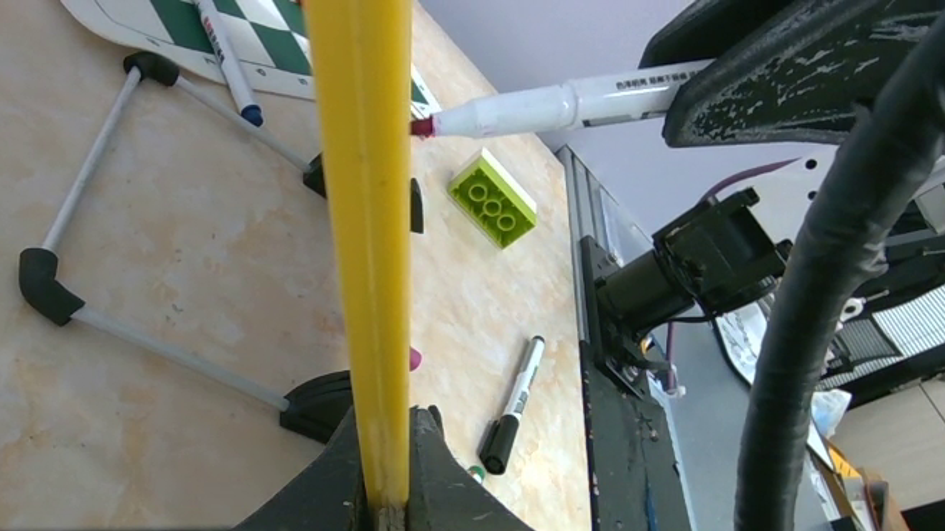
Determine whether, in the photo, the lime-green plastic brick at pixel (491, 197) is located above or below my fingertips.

Above

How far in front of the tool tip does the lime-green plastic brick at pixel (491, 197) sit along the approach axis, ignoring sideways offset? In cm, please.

About 30.4 cm

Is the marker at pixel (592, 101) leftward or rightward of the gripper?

Right

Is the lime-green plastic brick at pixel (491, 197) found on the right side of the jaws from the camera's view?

Yes

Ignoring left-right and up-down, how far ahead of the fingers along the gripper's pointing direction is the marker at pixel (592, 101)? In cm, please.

About 3.8 cm

